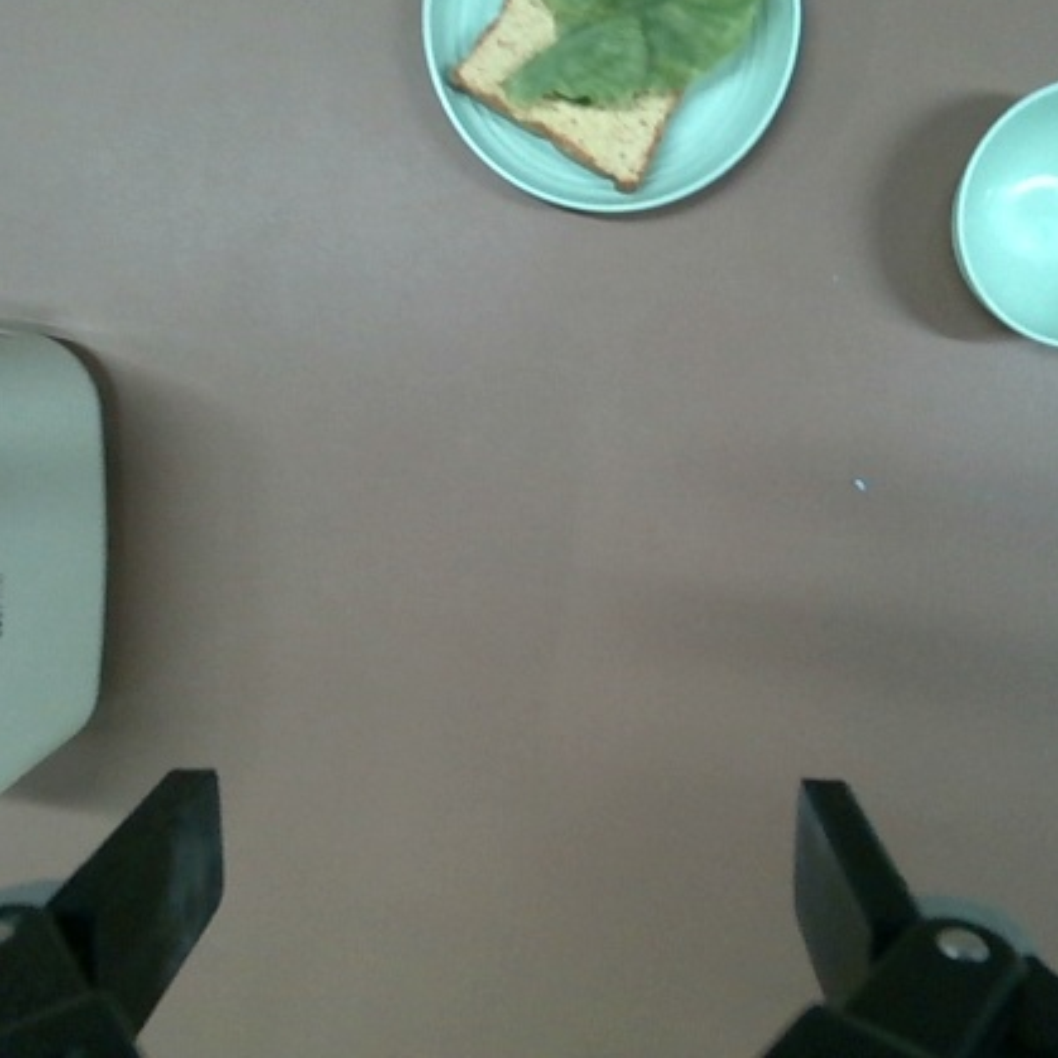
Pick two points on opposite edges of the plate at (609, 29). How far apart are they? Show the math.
True span ≈ 20.1 cm
Endpoints: (422, 29), (799, 29)
Apparent span = 799 − 422 = 377 px
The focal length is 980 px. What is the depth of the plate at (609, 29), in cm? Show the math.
Distance from the camera = focal length × true span / apparent span = 980 × 20.1 / 377 = 52.2 cm
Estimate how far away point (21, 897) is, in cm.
61.7
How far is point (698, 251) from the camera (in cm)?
55.4
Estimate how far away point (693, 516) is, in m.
0.574
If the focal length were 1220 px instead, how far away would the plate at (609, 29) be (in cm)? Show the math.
Distance from the camera = focal length × true span / apparent span = 1220 × 20.1 / 377 = 65.0 cm
